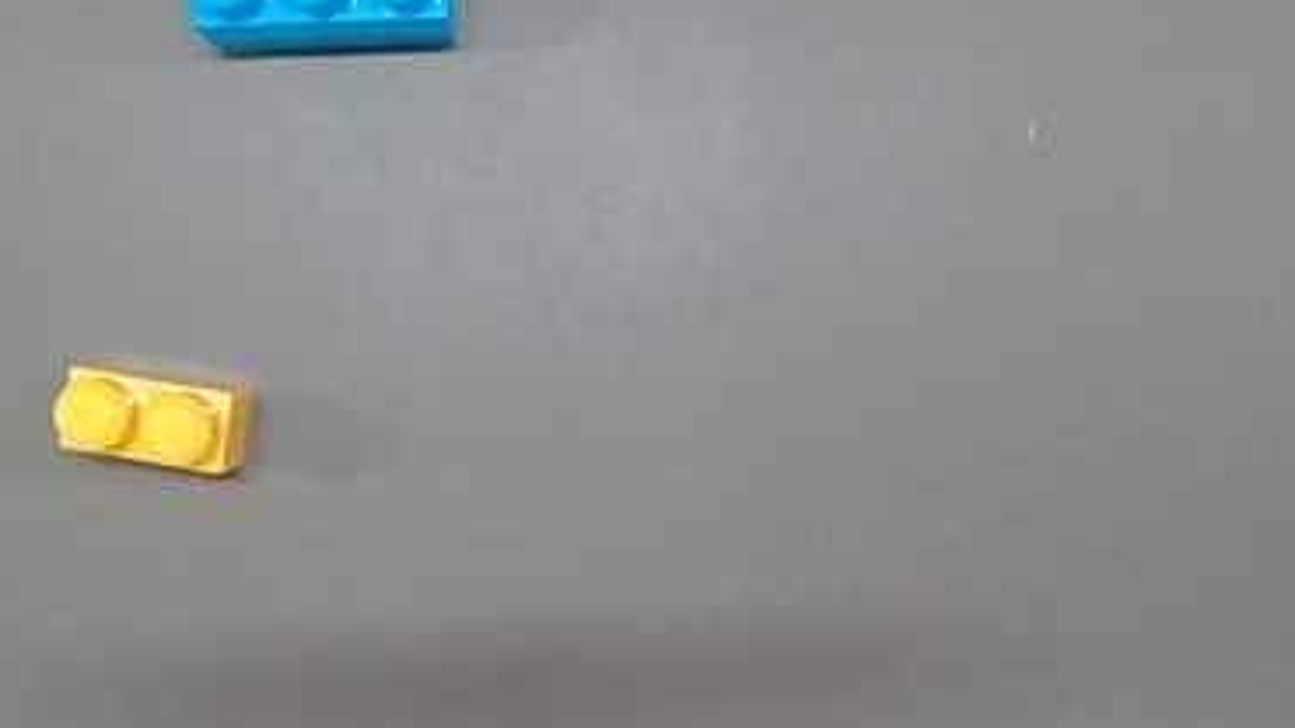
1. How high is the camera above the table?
54.2 centimetres
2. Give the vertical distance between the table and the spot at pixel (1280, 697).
0.0 centimetres
